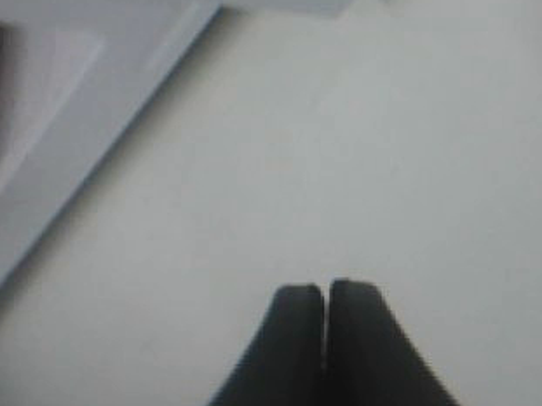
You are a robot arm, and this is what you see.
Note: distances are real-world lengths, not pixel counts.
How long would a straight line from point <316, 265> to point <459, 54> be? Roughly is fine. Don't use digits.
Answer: three inches
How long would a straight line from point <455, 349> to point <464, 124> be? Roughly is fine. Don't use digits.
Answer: two inches
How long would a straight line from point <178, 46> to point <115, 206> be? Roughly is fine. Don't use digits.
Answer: three inches
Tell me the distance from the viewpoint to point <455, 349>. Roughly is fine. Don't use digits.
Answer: nine inches
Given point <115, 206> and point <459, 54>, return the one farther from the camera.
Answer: point <115, 206>
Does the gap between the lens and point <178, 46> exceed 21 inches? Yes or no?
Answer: no
